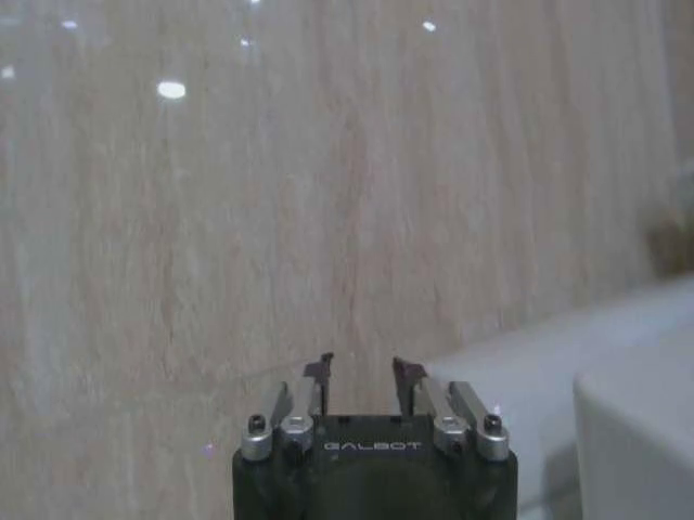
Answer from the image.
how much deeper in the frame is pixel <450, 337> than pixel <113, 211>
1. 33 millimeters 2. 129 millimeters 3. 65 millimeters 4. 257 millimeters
3

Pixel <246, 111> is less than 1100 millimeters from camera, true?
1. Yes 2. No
1

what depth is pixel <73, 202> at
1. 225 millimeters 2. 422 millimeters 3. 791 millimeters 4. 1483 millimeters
2

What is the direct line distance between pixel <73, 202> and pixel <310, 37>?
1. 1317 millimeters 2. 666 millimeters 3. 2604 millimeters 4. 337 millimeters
4

